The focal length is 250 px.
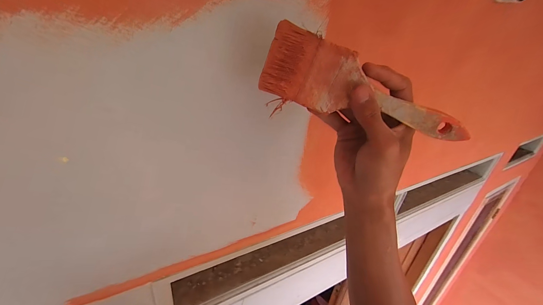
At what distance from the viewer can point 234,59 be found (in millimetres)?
276

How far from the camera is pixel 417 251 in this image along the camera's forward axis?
4.084 feet

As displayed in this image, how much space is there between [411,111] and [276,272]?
0.460 metres

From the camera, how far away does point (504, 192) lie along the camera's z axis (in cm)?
138.0

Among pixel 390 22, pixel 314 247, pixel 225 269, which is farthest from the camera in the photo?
pixel 314 247

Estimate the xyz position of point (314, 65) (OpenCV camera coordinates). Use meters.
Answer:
(0.039, -0.081, 0.228)

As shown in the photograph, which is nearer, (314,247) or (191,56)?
(191,56)

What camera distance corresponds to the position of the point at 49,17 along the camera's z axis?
18.7 centimetres

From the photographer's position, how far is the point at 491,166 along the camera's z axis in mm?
1000

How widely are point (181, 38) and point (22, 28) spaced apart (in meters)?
0.114

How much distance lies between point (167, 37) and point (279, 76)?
0.112m

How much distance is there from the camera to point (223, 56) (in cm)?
27.0

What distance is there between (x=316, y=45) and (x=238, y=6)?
9.3 cm

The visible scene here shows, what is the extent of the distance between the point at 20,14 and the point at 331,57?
0.790 feet

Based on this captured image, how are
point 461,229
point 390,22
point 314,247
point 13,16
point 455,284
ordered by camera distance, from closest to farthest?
point 13,16, point 390,22, point 314,247, point 461,229, point 455,284

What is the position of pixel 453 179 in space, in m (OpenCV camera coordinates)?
(0.640, 0.096, 0.865)

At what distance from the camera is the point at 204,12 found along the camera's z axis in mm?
236

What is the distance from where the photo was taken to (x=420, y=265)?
1.294 metres

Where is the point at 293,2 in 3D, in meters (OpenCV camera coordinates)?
(0.024, -0.166, 0.272)

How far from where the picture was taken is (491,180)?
111.0 centimetres

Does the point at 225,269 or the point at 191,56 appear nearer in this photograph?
the point at 191,56

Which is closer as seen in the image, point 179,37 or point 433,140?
point 179,37

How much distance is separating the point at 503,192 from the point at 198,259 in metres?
1.731
